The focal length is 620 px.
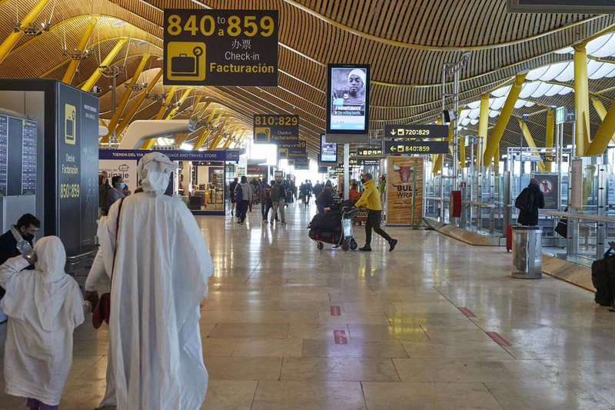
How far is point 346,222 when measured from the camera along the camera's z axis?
1334 centimetres

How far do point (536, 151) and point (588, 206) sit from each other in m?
8.10

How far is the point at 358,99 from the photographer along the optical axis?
45.3 feet

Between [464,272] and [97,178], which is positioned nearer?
[97,178]

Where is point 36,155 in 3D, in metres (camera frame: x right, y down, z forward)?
(-2.77, -0.50, 6.30)

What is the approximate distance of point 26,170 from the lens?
20.1ft

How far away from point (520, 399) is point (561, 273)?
6089 mm

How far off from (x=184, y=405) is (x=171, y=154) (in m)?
23.0

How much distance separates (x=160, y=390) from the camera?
10.8ft

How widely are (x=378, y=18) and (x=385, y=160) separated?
20.4ft

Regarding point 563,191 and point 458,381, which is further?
point 563,191

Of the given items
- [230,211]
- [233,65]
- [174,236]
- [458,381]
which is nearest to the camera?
[174,236]

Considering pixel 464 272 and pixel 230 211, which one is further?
pixel 230 211

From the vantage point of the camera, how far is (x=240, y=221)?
22062 millimetres

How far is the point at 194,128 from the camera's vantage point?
22.7m

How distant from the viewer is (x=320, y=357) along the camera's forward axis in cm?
504

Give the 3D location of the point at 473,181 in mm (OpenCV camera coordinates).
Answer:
(4751, -683, 17656)

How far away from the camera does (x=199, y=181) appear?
3266cm

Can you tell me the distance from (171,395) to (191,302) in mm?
507

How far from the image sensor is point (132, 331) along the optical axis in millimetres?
3385

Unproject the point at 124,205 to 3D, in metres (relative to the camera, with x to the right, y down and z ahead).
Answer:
(-1.02, 0.00, 3.44)

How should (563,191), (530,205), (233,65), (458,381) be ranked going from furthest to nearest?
(563,191) > (530,205) > (233,65) > (458,381)

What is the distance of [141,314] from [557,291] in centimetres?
658
